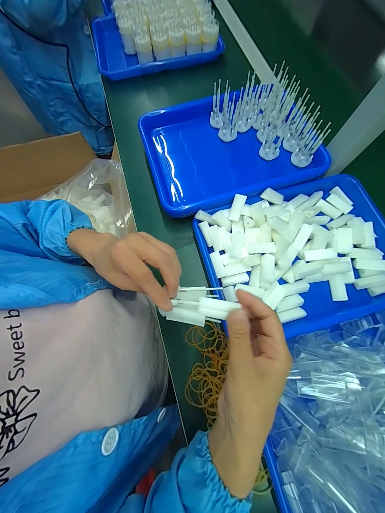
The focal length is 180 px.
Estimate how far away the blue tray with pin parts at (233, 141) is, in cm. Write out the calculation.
Edges: (152, 175), (330, 122)
Physical size ≈ 36.1 cm
Apparent size = sqrt((330 - 152)^2 + (175 - 122)^2) = 186 px
Depth = focal length * physical size / apparent size = 180 * 36.1 / 186 = 34.9 cm
